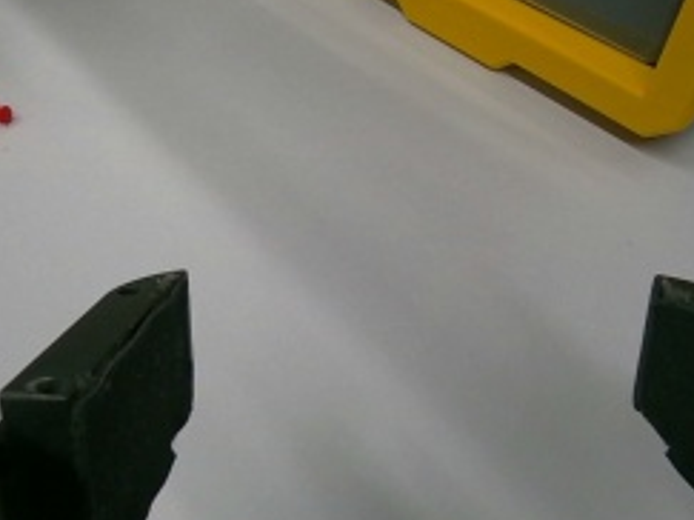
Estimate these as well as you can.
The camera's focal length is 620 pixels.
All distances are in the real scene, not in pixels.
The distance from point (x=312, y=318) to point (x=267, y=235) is 3.6 centimeters.
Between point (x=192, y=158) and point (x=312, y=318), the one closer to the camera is point (x=312, y=318).
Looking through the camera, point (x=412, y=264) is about 19.7 centimeters away.
